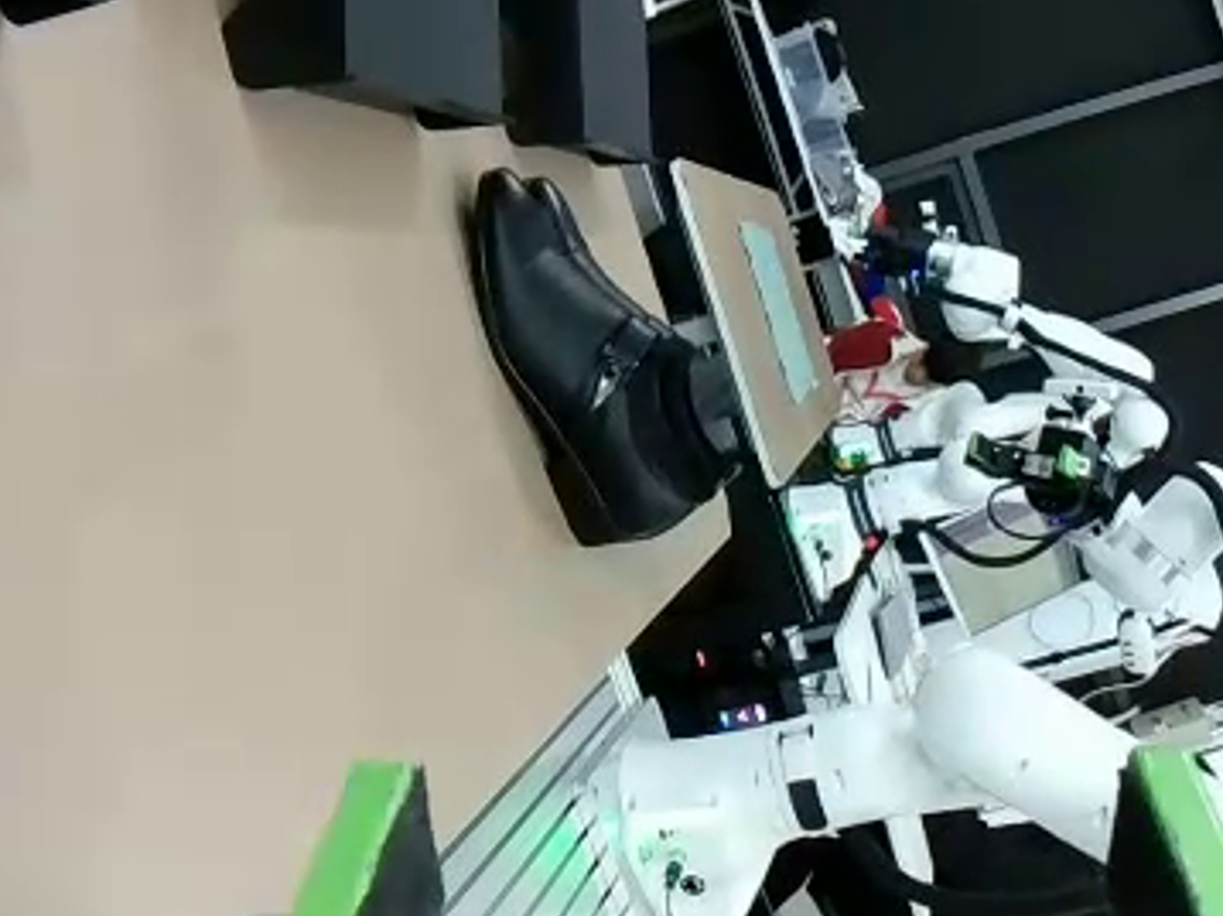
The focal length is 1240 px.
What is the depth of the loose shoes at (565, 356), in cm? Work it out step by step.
Physical size ≈ 11.2 cm
Edge pixels: (508, 382), (658, 315)
Size in pixels = √((658 - 508)² + (382 - 315)²) = 164 px
Depth = focal length × physical size / size in pixels = 1240 × 11.2 / 164 = 84.7 cm
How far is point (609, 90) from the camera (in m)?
0.990
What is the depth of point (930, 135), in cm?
471.7
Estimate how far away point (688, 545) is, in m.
1.091
